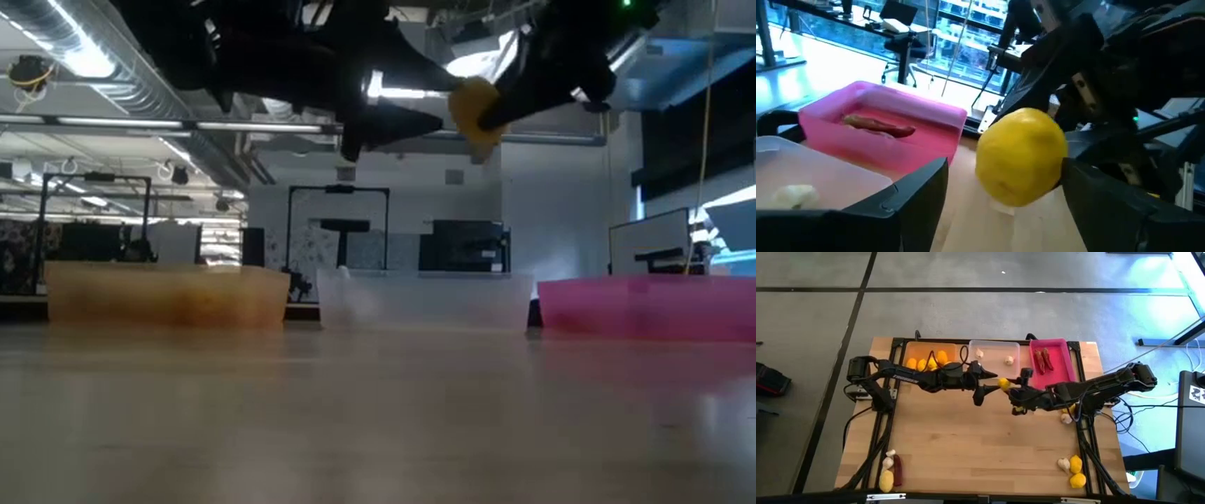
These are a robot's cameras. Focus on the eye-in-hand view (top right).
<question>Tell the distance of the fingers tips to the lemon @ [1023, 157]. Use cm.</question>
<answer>I estimate 1.1 cm.</answer>
